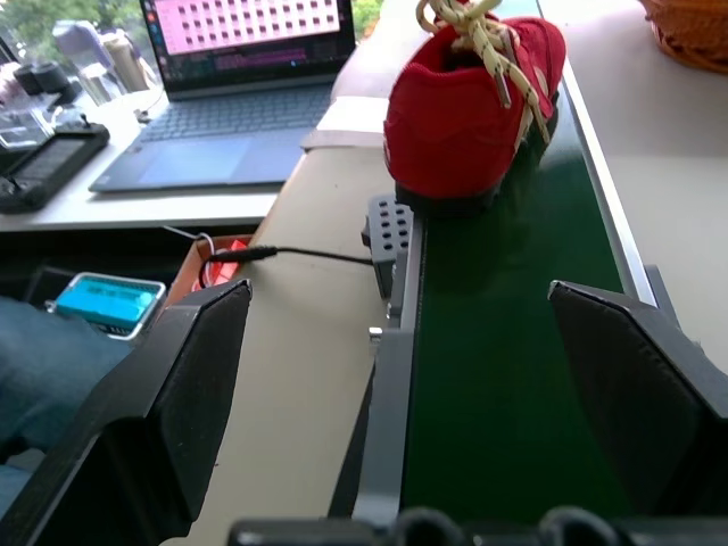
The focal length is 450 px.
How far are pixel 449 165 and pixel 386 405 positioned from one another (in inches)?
4.12

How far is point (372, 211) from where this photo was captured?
0.290 meters

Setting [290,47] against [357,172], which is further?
[290,47]

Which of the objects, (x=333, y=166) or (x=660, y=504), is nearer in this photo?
(x=660, y=504)

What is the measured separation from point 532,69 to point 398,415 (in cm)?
15.4

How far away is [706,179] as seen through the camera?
292mm

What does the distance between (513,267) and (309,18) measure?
632 millimetres

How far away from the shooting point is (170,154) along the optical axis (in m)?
0.655

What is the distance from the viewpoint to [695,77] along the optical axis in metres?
0.381

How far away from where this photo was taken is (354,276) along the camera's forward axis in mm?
298

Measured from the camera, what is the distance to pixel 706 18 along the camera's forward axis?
0.345m

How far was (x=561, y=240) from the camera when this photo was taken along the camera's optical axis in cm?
18.8

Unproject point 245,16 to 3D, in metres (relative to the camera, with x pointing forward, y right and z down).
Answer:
(0.692, -0.182, -0.403)

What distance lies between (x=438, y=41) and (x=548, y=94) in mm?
61

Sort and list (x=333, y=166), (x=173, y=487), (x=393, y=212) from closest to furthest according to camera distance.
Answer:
1. (x=173, y=487)
2. (x=393, y=212)
3. (x=333, y=166)

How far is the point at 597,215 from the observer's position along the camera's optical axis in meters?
0.196

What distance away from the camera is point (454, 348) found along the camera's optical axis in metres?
0.165

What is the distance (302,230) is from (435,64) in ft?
0.599

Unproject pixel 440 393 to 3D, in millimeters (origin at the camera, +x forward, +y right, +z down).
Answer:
(154, 27, 41)

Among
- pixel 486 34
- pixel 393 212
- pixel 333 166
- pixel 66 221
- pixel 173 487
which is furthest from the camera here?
pixel 66 221

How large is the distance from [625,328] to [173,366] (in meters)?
0.074

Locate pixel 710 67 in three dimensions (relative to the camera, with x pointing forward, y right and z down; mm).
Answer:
(380, 301, -179)

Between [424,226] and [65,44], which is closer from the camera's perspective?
[424,226]
